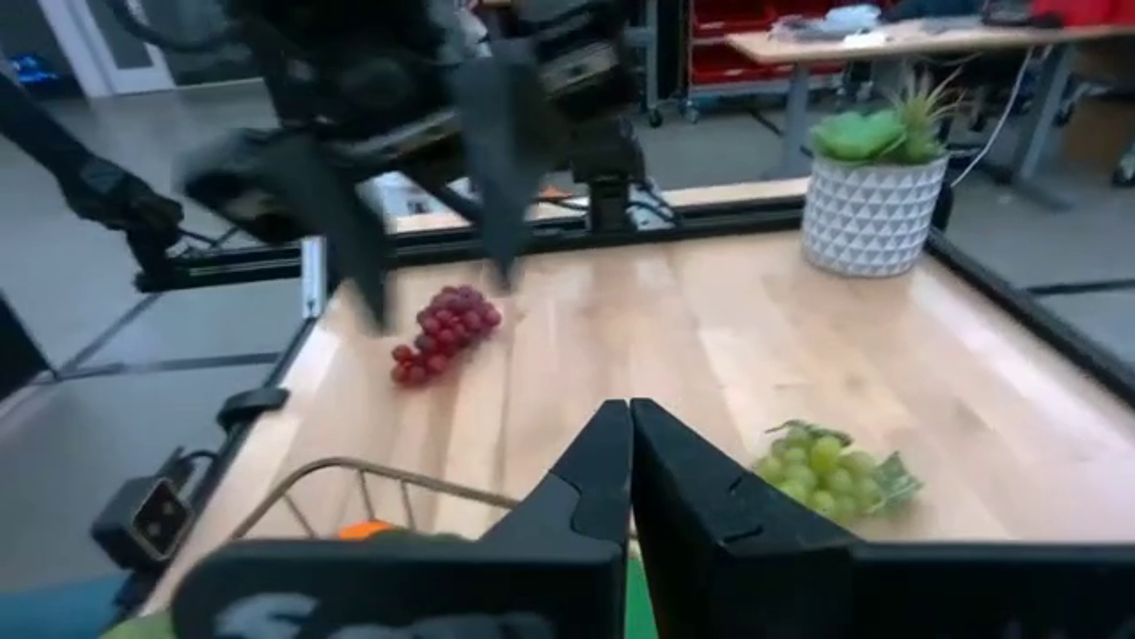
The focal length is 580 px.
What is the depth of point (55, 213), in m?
3.63
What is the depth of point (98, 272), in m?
2.86
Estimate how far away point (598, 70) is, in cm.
21.2
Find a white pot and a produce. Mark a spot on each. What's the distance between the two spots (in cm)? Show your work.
White pot: pixel (869, 203), depth ≈ 59.3 cm
Produce: pixel (829, 476), depth ≈ 36.2 cm
Offset in the image plane ≈ 26.6 cm
Depth offset = 59.3 - 36.2 = 23.1 cm
Straight-line distance = √(offset in the image plane² + depth offset²) = √(26.6² + 23.1²) = 35.2 cm
